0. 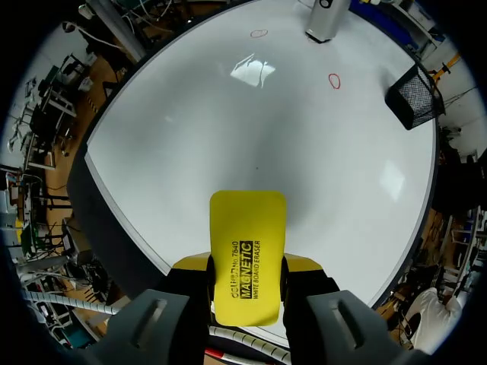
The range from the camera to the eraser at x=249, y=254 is 9.0 cm.
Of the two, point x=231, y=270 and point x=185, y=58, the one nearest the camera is point x=231, y=270.
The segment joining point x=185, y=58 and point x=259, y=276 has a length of 31.1 cm.
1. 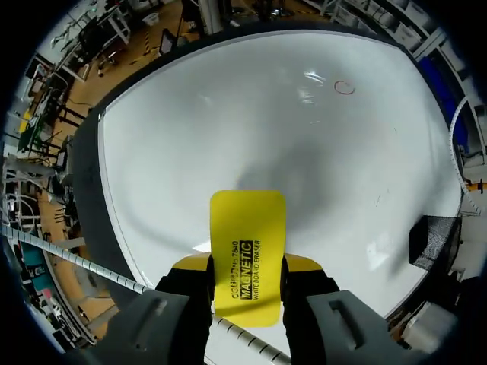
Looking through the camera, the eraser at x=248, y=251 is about 8.9 cm away.
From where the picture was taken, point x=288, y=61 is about 17.3 cm away.
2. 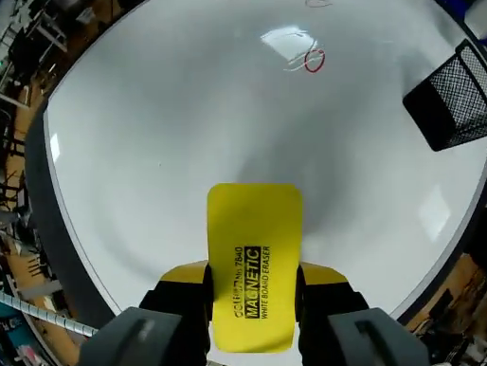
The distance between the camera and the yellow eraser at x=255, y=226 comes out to 9.2 cm.
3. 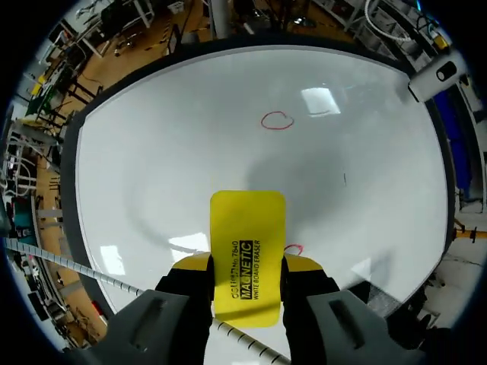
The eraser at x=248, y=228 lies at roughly 9.2 cm from the camera.
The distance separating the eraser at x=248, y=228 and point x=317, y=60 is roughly 28.2 cm.
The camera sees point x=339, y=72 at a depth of 18.6 cm.
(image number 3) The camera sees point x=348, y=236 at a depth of 17.0 cm.
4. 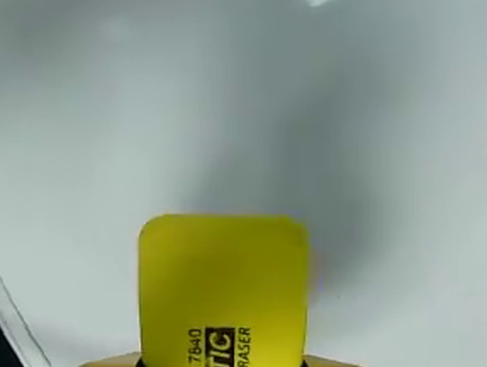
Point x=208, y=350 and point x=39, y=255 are 13.1 cm apart.
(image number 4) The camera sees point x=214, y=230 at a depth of 9.1 cm.
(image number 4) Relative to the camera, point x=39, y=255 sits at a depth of 16.8 cm.
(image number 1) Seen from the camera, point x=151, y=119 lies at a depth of 17.3 cm.
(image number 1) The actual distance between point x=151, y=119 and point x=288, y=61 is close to 20.5 cm.
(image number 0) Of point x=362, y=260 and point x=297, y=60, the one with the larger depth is point x=297, y=60.
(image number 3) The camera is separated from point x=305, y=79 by 18.5 cm.
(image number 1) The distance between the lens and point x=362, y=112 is 16.5 cm.
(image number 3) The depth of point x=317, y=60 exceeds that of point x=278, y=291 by 10.2 cm.
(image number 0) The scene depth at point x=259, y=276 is 8.7 cm.
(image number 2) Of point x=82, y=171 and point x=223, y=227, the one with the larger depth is point x=82, y=171.
